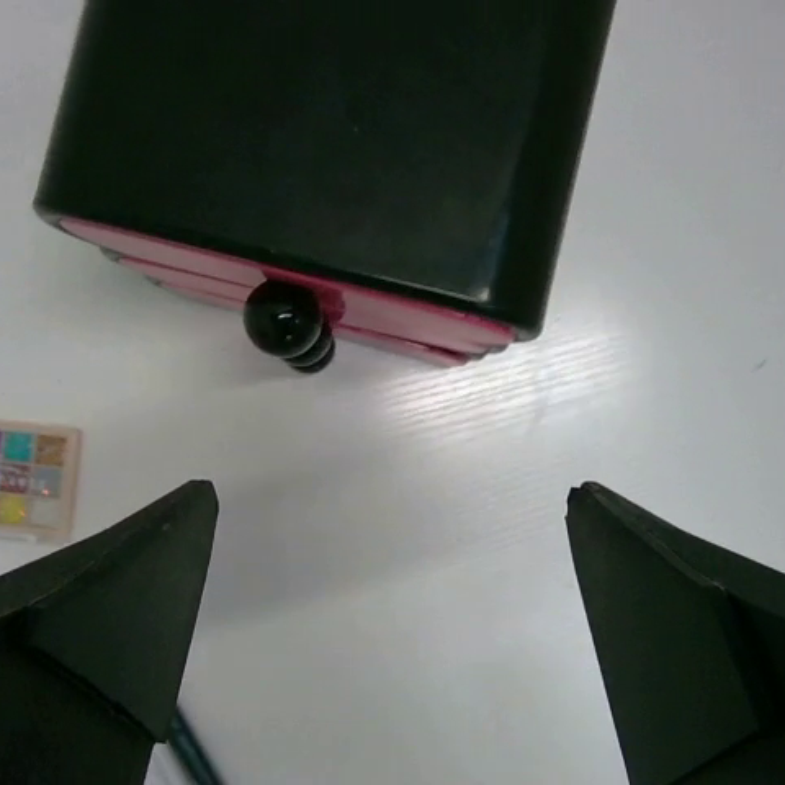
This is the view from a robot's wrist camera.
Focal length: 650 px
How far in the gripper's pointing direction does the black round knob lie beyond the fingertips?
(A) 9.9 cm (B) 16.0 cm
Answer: (A)
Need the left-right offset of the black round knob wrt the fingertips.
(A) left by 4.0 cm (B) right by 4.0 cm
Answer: (A)
